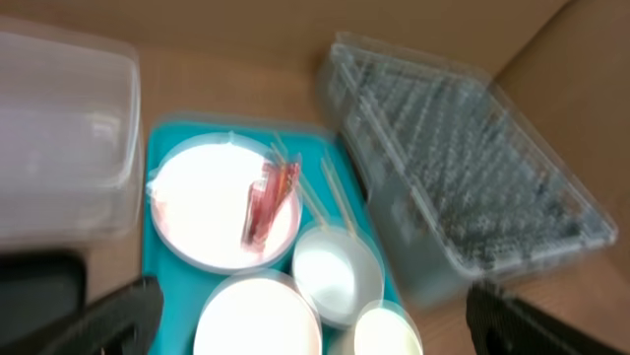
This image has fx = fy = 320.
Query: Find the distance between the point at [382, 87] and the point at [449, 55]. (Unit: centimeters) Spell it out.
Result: twenty-three centimetres
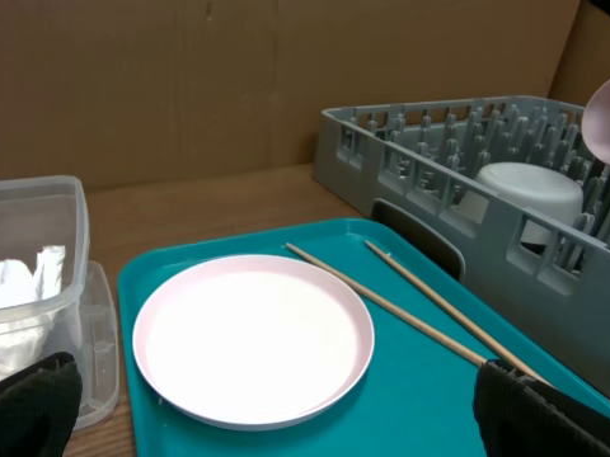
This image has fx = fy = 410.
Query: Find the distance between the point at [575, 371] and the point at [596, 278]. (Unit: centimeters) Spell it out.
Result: eight centimetres
